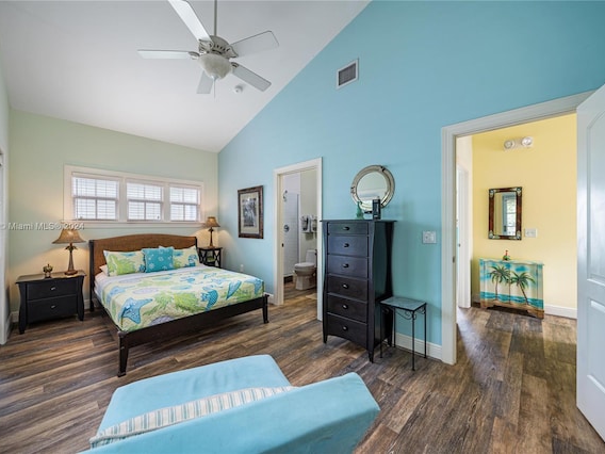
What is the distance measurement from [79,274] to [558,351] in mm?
5660

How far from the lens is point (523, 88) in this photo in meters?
2.16

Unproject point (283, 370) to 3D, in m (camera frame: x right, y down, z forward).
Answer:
(-0.17, 1.27, 2.31)

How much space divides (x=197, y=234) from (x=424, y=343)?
4.25 meters

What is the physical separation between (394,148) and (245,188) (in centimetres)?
276

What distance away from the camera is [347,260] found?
2646 mm

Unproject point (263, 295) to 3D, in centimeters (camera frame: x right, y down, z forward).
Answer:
(-53, 92, 345)

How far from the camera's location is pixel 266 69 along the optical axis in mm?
3465

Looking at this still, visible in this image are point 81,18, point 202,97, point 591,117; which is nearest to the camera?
point 591,117

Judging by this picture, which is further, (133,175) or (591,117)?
(133,175)

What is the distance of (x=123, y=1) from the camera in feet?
7.42

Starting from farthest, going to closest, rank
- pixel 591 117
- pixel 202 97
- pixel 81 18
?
pixel 202 97 > pixel 81 18 > pixel 591 117

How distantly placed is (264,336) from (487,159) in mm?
4157

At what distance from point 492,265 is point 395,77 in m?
3.03

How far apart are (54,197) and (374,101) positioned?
14.8ft

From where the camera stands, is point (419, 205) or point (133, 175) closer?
point (419, 205)

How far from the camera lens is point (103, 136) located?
157 inches

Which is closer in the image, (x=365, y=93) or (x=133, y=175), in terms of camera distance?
(x=365, y=93)

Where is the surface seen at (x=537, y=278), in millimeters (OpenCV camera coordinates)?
(3138, 696, 3692)

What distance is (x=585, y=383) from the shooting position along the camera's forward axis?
184cm

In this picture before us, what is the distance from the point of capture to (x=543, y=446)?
1598 mm

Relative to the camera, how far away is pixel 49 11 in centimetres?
223

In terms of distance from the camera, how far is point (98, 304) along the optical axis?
3835mm
